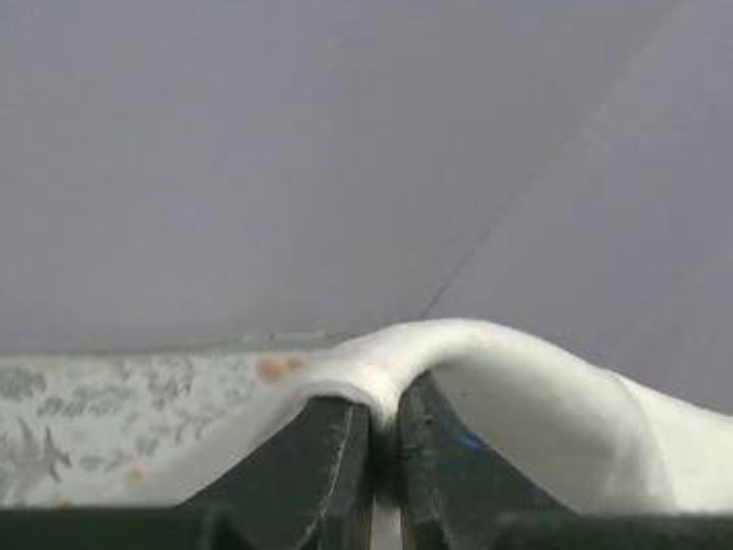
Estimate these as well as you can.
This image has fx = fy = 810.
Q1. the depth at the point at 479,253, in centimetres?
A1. 111.3 centimetres, roughly.

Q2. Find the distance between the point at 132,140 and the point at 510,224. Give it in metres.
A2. roughly 0.547 metres

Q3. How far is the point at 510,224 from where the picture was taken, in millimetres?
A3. Close to 1074 millimetres.

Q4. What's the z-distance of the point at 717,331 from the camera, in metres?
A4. 0.861 metres, roughly.

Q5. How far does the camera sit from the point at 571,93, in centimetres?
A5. Estimated at 94.2 centimetres.

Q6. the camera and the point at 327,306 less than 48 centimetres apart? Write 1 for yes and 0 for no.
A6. 0

